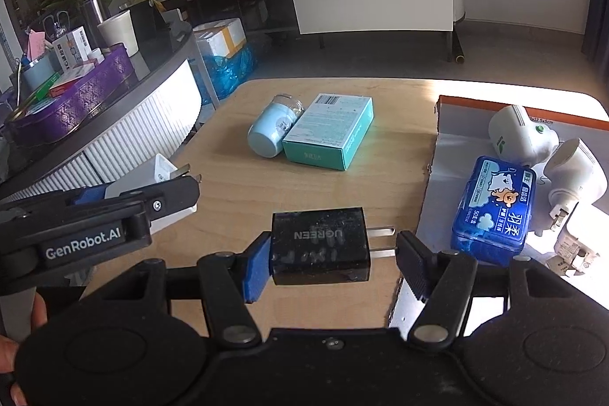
Ranked by vertical place in the image, with rank 1 nearest the top edge, which of the pale blue cup or the black charger has the lower-numbered rank?
Answer: the pale blue cup
Applying a synthetic depth-of-field filter focused right near the lens, which would lose more detail, the black charger or the pale blue cup?
Answer: the pale blue cup
If the arm drove the camera straight at either of the black charger or the pale blue cup at the same speed, which would leave less time to stop before impact?
Answer: the black charger
